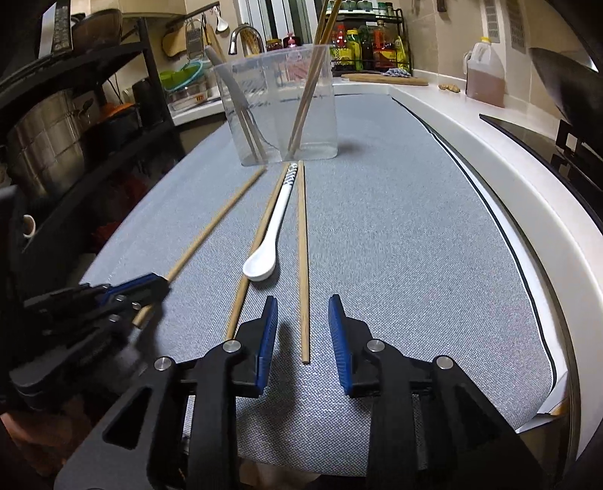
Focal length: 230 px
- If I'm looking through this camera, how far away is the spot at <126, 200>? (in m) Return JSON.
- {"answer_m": 0.64}
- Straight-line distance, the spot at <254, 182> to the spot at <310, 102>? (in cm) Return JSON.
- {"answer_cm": 12}
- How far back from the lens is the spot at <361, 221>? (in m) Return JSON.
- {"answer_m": 0.19}
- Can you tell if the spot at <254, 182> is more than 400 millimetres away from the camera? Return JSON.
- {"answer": false}
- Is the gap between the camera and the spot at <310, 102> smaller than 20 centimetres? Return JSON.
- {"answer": false}
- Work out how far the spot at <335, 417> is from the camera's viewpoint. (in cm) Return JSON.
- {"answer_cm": 9}
